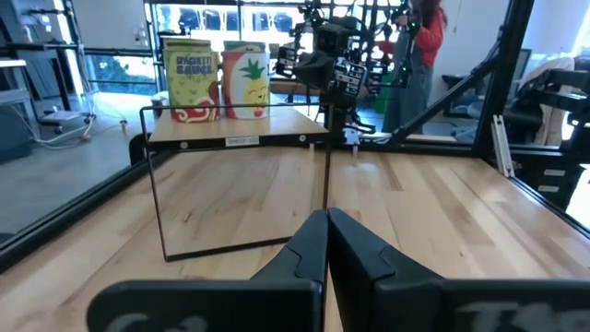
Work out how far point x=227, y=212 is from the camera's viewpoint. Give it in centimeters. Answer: 45.3
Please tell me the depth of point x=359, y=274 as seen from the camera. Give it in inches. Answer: 2.6
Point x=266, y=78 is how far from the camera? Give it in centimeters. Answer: 39.4
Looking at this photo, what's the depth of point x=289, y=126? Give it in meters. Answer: 0.368
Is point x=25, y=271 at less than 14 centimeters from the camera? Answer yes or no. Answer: no
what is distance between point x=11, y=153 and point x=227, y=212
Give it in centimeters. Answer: 350.1
